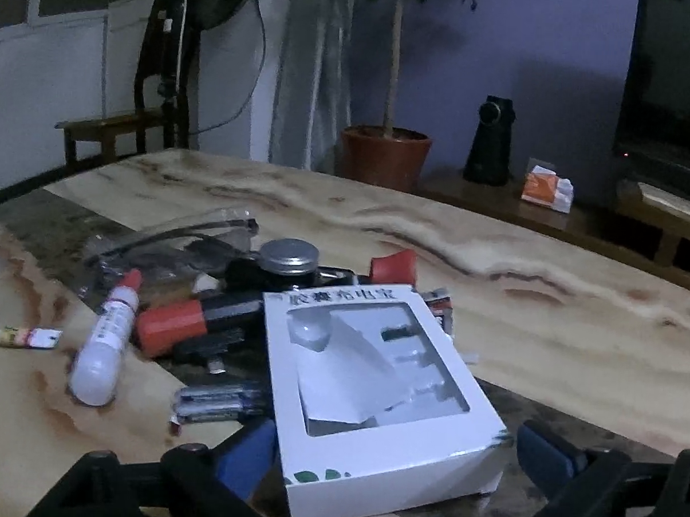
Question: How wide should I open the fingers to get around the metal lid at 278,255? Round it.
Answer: About 0.04 m.

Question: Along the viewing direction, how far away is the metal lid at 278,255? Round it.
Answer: About 0.25 m.

